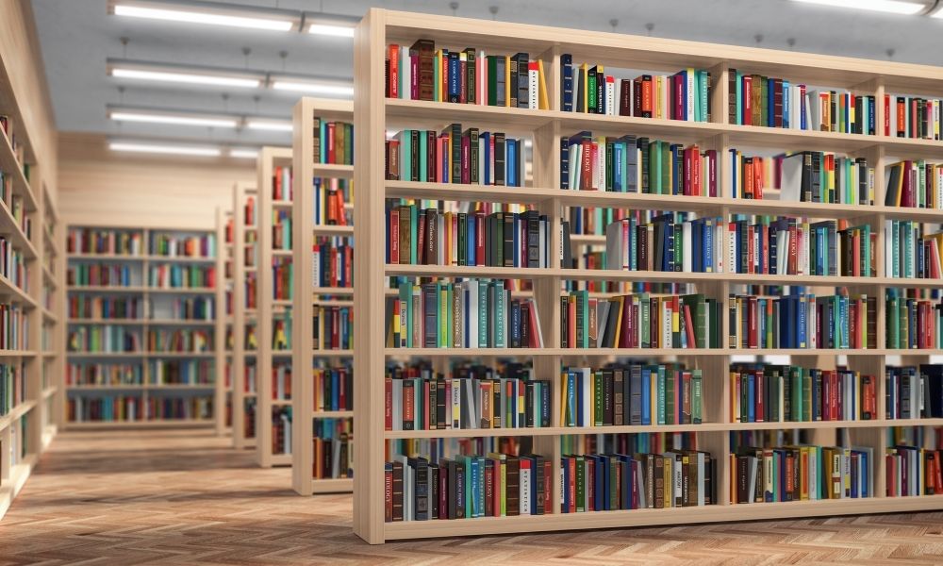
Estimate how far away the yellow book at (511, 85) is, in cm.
539.1
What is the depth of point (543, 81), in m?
5.465
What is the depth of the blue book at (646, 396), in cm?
559.4
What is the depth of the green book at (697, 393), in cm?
568.0
